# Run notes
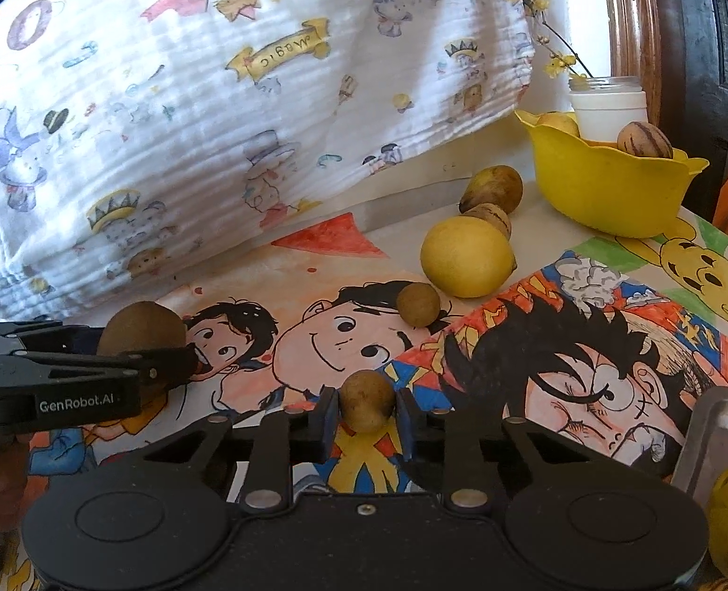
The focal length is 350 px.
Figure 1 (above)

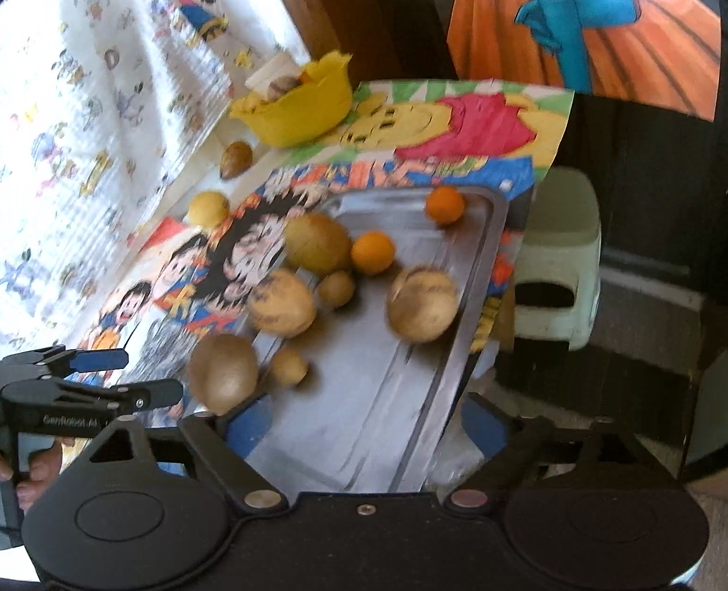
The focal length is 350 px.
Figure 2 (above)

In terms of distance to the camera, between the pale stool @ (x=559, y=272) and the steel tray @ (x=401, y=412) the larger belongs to the pale stool.
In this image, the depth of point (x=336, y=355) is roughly 0.258 meters.
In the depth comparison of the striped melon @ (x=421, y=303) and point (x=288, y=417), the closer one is the striped melon @ (x=421, y=303).
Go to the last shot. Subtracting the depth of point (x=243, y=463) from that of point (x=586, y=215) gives 0.507 meters.
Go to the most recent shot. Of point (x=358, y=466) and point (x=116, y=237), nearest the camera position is point (x=358, y=466).
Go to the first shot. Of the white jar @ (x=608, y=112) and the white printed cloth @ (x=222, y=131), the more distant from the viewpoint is the white jar.
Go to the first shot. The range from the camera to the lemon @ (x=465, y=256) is 0.214 meters.
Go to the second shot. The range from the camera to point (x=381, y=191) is 0.343 meters.
